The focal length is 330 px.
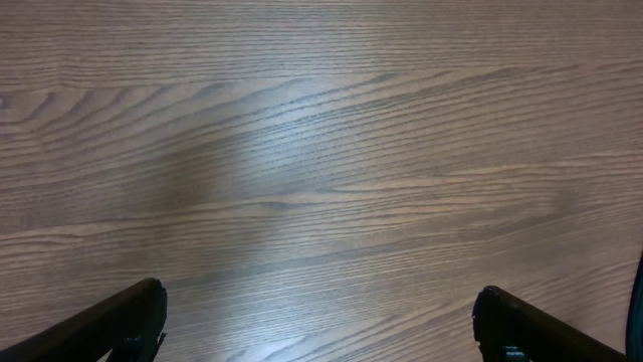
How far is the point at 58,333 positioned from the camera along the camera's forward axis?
0.201 feet

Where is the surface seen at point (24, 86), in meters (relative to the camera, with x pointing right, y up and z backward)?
(-0.262, 0.083, -0.284)

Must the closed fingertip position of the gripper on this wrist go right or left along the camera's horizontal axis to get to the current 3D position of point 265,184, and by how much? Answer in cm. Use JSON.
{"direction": "left", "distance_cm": 5.9}

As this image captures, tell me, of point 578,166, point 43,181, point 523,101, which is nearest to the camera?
point 43,181

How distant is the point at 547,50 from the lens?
16.18 inches

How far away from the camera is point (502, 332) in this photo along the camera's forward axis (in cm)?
8.2

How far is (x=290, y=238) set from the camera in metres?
0.355

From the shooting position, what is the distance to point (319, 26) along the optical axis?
0.340 metres

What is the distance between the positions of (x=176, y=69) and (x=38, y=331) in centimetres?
27.9

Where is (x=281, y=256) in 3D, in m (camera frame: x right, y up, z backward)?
(-0.045, -0.081, -0.354)

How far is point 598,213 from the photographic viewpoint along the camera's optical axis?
1.503ft

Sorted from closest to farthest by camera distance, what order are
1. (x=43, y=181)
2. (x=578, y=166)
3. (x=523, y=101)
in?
1. (x=43, y=181)
2. (x=523, y=101)
3. (x=578, y=166)

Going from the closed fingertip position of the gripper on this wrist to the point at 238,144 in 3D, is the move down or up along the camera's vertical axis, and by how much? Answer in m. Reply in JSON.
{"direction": "up", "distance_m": 0.072}

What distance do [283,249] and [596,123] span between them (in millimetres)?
452

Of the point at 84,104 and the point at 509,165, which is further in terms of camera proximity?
the point at 509,165

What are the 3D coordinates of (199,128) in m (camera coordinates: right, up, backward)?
(-0.122, 0.053, -0.321)

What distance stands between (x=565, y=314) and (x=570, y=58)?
13.89 inches

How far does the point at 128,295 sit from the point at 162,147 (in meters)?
0.267

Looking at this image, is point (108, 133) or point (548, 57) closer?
point (108, 133)

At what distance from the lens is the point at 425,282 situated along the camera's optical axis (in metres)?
0.402

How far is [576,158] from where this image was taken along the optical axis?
43.9cm

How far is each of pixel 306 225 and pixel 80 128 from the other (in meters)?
0.235

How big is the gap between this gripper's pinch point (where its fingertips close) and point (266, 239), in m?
0.262

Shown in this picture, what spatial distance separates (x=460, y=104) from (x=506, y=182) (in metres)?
0.121

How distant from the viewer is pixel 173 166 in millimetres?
319

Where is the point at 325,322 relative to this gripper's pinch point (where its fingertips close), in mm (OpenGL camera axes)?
(3, -127, -279)
